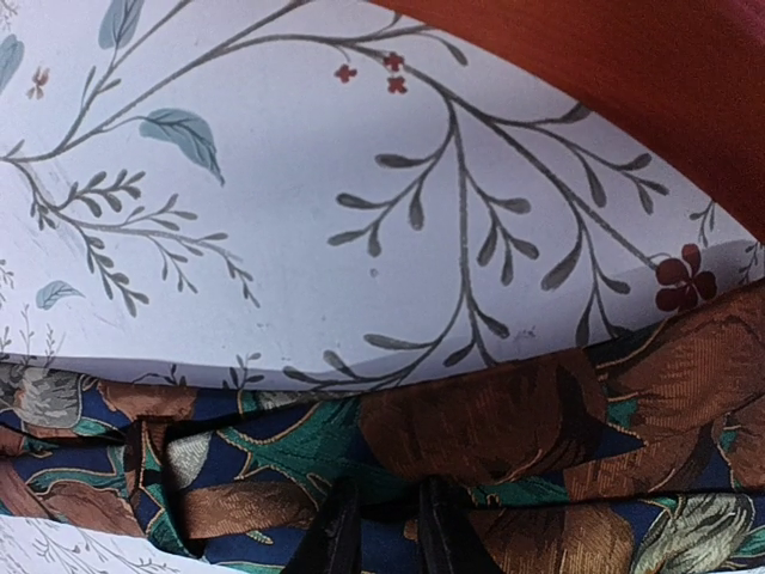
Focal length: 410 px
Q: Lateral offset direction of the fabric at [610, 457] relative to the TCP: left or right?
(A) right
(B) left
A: (A) right
